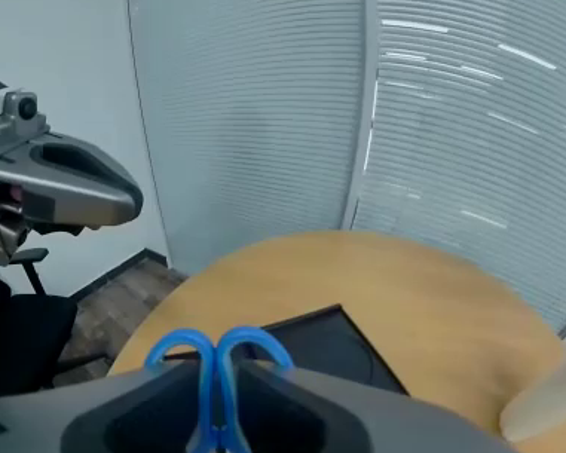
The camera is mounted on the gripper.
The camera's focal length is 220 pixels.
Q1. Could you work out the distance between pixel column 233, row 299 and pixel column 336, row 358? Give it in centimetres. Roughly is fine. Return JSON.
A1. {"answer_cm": 22}

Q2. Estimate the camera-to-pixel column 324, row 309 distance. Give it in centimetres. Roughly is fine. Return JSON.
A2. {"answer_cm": 30}

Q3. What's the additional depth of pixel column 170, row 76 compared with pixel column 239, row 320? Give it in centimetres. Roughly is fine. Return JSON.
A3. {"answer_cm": 47}

